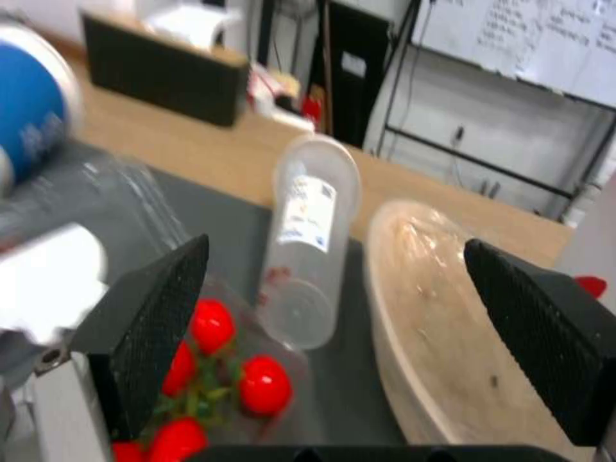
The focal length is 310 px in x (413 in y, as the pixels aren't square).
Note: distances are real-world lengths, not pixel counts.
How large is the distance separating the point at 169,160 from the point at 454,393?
363 mm

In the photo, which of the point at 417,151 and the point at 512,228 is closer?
the point at 512,228

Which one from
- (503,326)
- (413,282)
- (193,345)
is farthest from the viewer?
(413,282)

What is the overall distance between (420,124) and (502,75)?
60.2cm

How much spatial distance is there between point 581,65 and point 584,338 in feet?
8.906

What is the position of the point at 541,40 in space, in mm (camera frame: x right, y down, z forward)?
(1488, -925, 1969)

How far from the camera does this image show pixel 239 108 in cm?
52.1

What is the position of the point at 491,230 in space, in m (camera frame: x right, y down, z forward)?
(0.291, -0.002, 0.491)

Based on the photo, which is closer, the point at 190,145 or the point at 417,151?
the point at 190,145

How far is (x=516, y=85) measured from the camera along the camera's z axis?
225.1 centimetres

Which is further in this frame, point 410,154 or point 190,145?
point 410,154

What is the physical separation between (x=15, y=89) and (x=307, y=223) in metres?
0.274

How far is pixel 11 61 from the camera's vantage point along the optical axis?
0.917ft

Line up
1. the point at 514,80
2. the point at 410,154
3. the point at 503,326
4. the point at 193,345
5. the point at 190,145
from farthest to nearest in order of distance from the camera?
the point at 410,154 → the point at 514,80 → the point at 190,145 → the point at 193,345 → the point at 503,326

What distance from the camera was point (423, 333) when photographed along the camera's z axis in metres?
0.262

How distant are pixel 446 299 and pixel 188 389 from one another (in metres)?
0.218

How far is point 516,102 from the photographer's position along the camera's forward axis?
2.299 metres

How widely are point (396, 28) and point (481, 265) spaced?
2.456m

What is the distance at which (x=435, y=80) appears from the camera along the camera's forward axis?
233.4 cm

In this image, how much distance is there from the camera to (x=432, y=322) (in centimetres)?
26.8

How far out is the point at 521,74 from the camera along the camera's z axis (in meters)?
2.055

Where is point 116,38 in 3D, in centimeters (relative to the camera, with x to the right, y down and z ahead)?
(-28.1, -21.2, 44.7)

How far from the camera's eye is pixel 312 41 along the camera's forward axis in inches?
88.60
